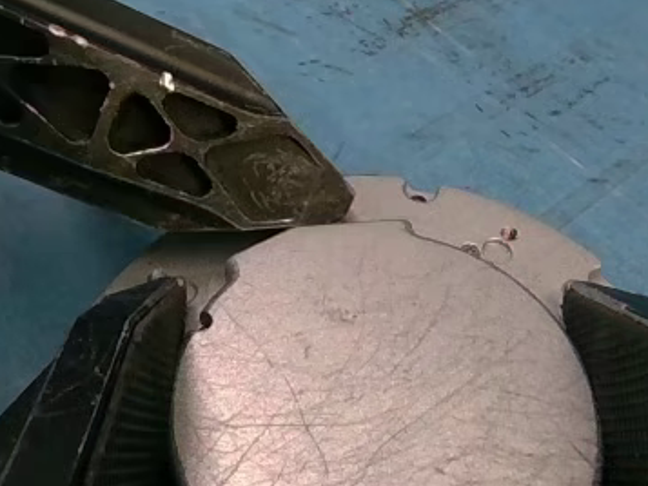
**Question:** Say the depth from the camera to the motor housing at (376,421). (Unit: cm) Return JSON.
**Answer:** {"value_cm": 8.7}

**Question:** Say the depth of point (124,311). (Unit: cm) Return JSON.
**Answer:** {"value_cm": 8.5}

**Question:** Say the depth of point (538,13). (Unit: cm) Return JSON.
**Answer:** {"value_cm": 24.1}

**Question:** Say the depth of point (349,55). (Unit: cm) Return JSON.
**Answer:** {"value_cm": 21.4}

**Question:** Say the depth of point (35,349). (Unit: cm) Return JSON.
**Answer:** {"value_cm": 14.2}

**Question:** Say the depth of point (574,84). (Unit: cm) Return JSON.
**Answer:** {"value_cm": 21.8}

